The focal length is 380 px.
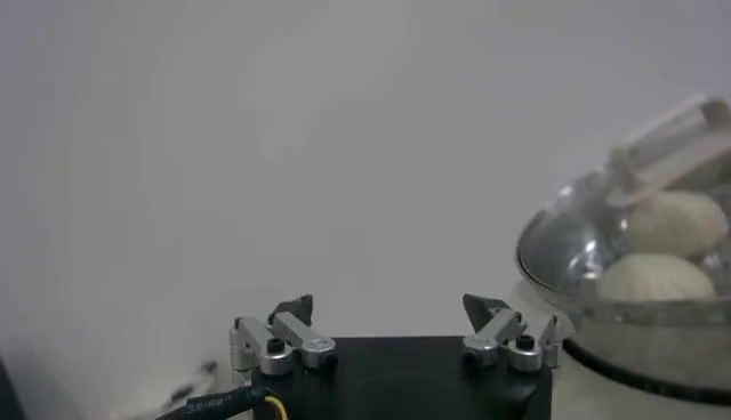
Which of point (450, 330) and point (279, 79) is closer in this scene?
point (279, 79)

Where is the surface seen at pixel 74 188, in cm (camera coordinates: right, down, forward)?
(-49.1, -4.1, 61.9)

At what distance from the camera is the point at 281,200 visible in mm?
619

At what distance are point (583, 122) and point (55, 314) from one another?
0.961 meters

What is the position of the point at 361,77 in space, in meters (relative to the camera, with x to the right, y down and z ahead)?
(-0.012, -0.213, 0.586)

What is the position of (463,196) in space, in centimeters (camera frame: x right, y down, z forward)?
(15.5, -2.7, 61.8)

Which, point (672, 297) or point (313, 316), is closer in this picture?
point (672, 297)

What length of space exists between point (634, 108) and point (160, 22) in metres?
0.760

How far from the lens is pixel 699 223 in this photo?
1.075 ft

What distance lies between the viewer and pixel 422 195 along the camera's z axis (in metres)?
0.617

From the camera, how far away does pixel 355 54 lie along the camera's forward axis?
0.580m

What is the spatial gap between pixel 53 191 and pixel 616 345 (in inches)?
31.33

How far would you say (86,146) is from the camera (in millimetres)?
606

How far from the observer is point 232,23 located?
572 mm

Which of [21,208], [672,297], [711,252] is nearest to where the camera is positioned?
[672,297]

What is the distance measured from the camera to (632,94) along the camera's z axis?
594mm

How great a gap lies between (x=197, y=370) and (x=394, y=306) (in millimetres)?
377

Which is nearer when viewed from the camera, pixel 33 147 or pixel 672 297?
pixel 672 297

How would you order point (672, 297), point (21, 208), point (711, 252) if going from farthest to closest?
point (21, 208) > point (711, 252) > point (672, 297)

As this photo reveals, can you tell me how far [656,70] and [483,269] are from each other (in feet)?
1.371

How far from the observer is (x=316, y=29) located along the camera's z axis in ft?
1.883

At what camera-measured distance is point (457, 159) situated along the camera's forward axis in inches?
23.91

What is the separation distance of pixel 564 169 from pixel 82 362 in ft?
2.992
